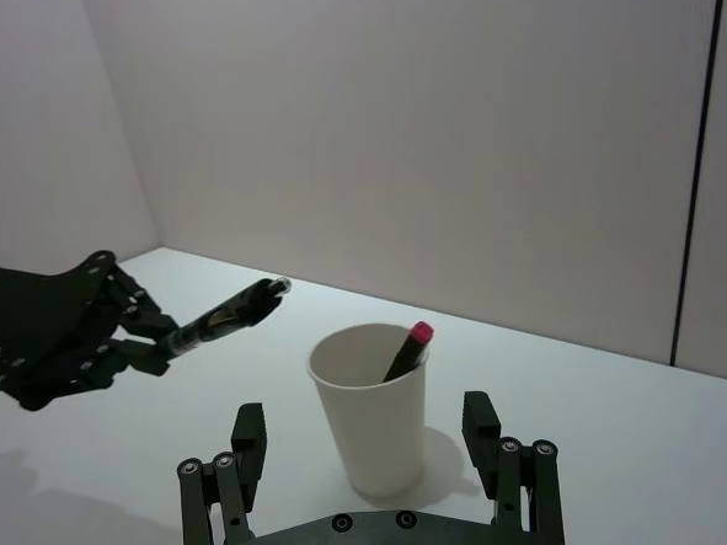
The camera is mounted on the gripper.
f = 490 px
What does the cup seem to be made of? Paper or thin plastic
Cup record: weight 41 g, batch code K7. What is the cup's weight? The cup weighs 41 g.
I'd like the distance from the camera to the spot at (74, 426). That's 0.519 m.
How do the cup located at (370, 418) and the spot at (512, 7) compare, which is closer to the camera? The cup located at (370, 418), I think.
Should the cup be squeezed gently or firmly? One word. Gently
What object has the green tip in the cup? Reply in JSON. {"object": "dark pen-like stick", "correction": "its tip is pinkish red, not green"}
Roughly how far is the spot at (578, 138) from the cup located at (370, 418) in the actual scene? I'd say 0.303 m.
